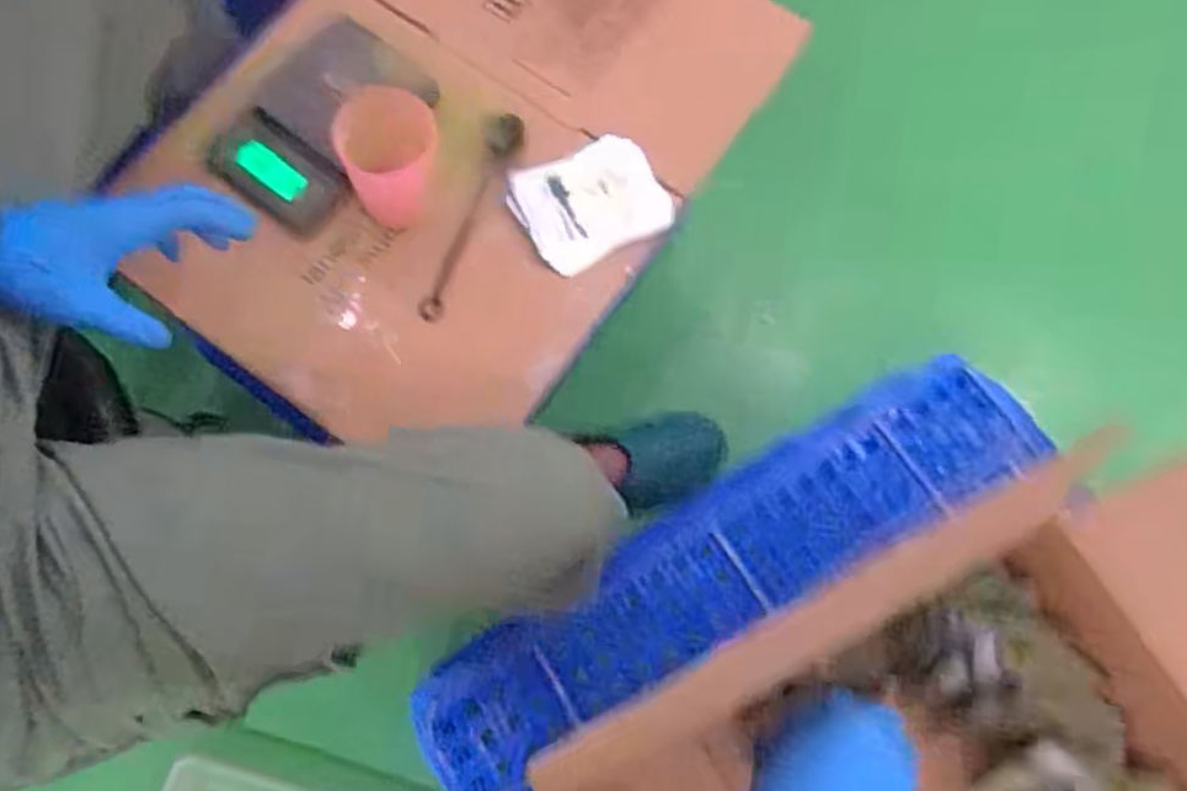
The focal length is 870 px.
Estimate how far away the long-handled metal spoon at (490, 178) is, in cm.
77.9
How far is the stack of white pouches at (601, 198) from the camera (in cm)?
79.5
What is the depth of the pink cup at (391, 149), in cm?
74.8
